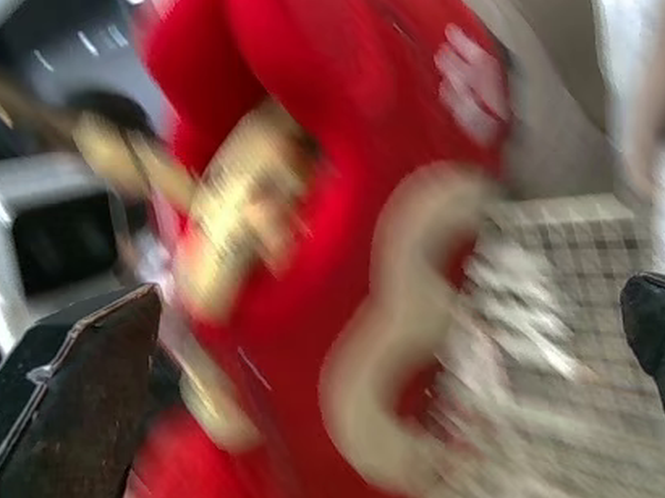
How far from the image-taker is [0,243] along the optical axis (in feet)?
0.682

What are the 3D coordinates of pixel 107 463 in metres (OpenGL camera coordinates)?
(-0.028, -0.026, -0.078)

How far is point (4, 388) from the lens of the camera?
6.7 cm

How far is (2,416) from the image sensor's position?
0.063m

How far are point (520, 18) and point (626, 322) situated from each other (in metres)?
0.154

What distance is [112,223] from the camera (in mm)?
233

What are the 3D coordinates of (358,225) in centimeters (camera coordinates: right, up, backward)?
(0.4, 0.4, -10.8)

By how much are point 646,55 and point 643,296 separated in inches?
4.95

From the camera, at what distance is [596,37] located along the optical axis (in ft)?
0.717

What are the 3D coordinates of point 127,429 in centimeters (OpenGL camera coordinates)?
(-2.7, -2.4, -8.5)

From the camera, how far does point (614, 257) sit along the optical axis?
249mm

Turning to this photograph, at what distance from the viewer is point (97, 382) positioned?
7.7 centimetres

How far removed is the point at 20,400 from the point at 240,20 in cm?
6.5

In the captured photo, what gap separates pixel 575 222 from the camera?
0.825ft

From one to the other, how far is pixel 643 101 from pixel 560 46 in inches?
1.81

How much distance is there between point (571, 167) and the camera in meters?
0.239
